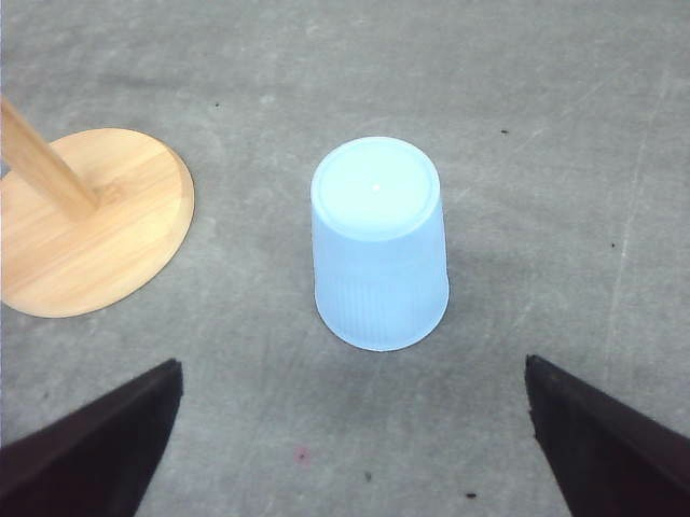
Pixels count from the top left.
<question>How far back from the lens is the spot at pixel [613, 98]?</question>
<answer>approx. 37.0 centimetres</answer>
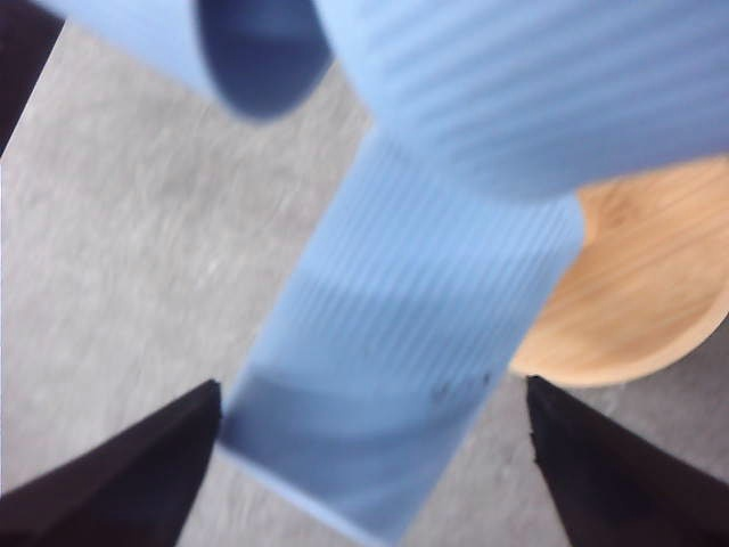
<question>How far back from the lens is the spot at pixel [370, 324]?</question>
<answer>approx. 11.2 centimetres</answer>
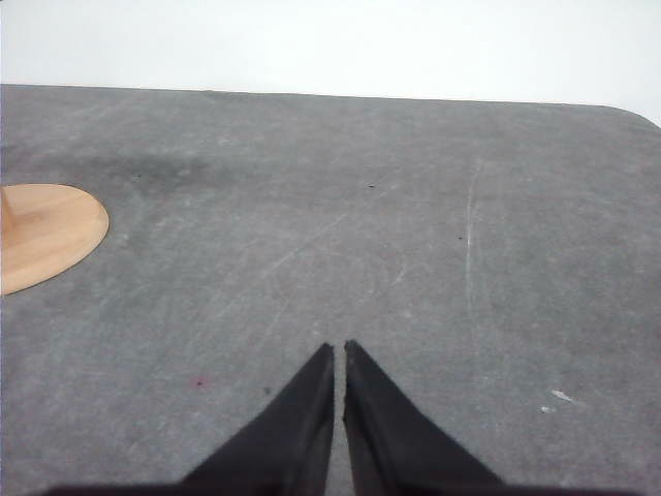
<question>How far back from the lens is the spot at pixel [303, 31]?</question>
<answer>approx. 64.5 centimetres</answer>
